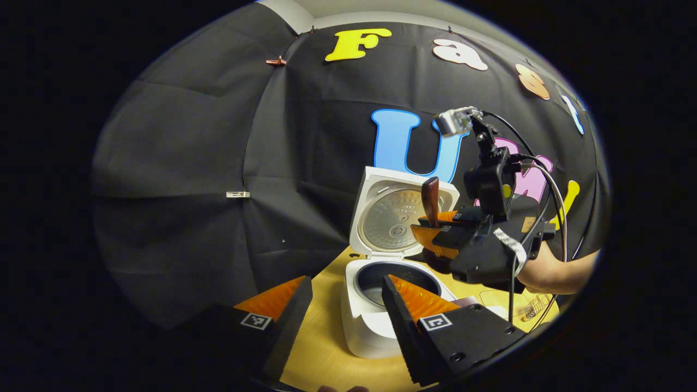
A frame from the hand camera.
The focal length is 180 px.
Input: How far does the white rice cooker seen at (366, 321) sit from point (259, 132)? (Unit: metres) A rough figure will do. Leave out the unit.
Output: 0.75
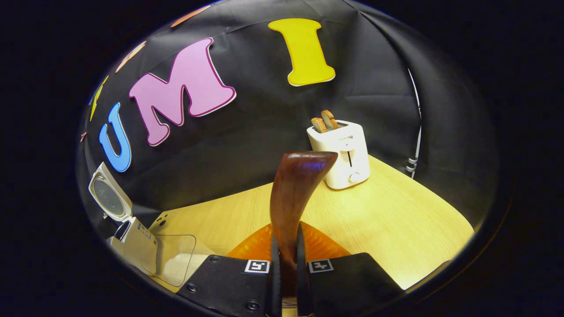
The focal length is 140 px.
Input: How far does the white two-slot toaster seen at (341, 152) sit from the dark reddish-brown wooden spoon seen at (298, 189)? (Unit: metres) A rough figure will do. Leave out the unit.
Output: 0.24
